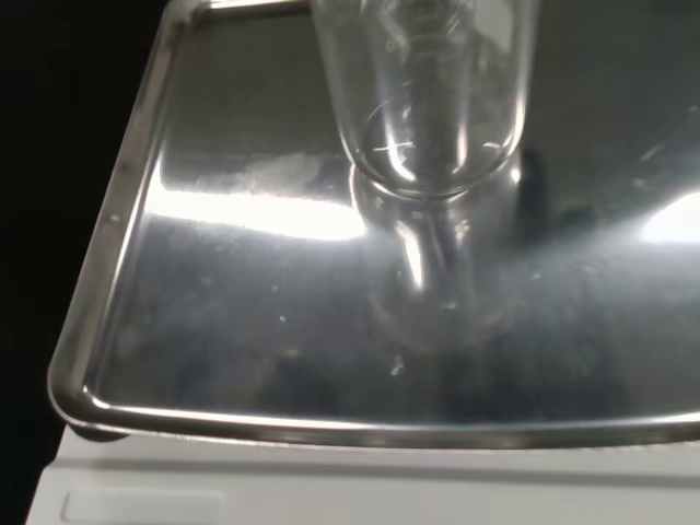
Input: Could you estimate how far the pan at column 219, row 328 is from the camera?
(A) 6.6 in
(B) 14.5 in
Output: (A) 6.6 in
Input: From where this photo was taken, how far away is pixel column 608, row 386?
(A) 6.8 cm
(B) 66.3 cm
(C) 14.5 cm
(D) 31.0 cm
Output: (C) 14.5 cm
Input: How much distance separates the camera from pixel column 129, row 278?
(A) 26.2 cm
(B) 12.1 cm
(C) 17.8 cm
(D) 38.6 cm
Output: (C) 17.8 cm
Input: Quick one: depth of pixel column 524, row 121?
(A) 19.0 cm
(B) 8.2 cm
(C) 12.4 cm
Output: (A) 19.0 cm
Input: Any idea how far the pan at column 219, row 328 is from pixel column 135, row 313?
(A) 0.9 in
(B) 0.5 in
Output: (A) 0.9 in
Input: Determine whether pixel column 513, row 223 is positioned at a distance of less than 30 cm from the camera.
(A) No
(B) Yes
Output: (B) Yes
